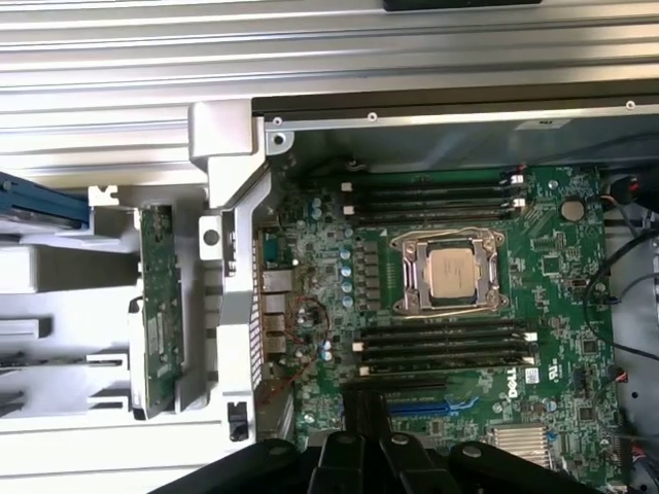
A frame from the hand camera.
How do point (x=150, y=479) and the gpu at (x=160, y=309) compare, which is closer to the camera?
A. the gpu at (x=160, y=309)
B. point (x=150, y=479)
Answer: A
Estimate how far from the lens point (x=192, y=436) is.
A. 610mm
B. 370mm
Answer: B
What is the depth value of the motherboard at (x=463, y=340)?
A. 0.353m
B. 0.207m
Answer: A
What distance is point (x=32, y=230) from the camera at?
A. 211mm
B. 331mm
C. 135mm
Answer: B
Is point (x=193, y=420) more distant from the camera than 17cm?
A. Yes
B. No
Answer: A
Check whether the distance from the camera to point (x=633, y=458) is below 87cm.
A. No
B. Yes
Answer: B
